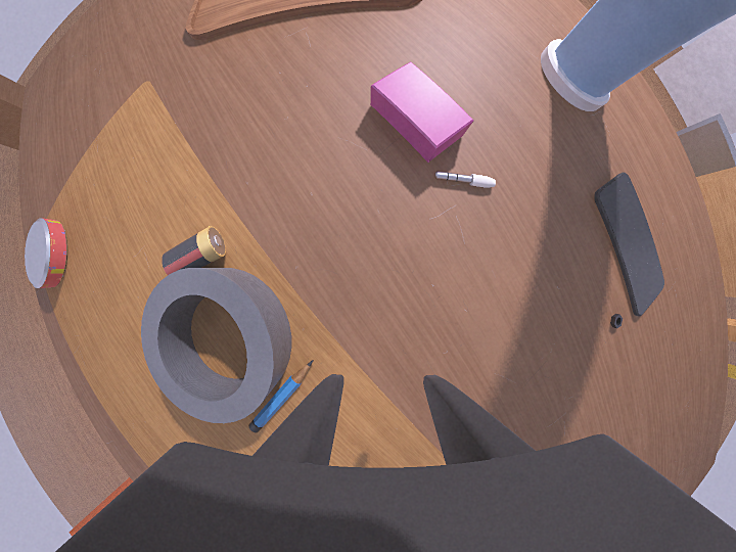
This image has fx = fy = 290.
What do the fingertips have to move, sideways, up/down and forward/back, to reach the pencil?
Left 8.0 cm / down 4.7 cm / forward 6.9 cm

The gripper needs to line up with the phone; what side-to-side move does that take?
Right 26.2 cm

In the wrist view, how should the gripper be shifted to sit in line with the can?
Left 36.7 cm / up 7.6 cm

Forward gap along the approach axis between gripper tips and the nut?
~8.7 cm

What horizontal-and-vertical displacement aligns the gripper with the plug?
Right 6.7 cm / up 12.6 cm

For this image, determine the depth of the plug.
~20.9 cm

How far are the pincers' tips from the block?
~18.0 cm

